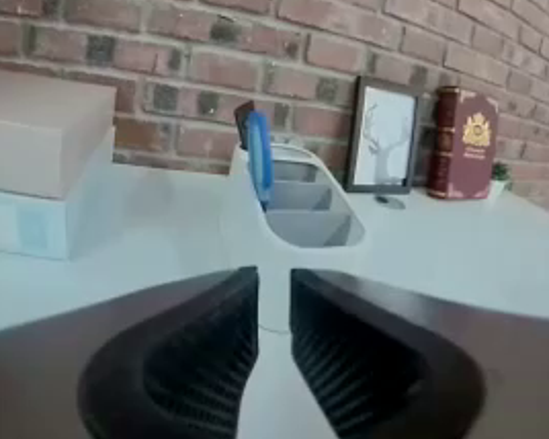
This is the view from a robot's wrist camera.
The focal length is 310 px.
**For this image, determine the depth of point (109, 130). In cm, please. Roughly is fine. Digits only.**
41

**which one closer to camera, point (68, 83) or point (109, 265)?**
point (109, 265)

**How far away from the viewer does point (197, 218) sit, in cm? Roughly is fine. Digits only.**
38

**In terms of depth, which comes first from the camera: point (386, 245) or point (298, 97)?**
point (386, 245)

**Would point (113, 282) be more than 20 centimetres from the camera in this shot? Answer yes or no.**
Yes

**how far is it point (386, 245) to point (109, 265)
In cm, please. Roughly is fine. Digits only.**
33

